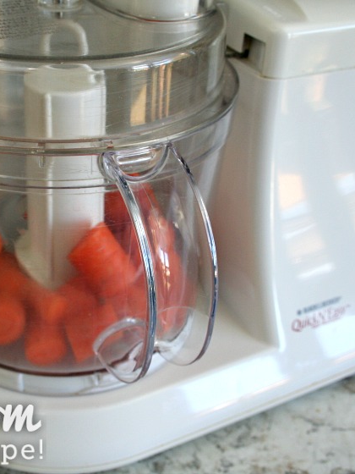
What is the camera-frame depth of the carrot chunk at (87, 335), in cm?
45.1
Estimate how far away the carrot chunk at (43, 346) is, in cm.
45.5
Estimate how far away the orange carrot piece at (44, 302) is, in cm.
43.9
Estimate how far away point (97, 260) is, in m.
0.428
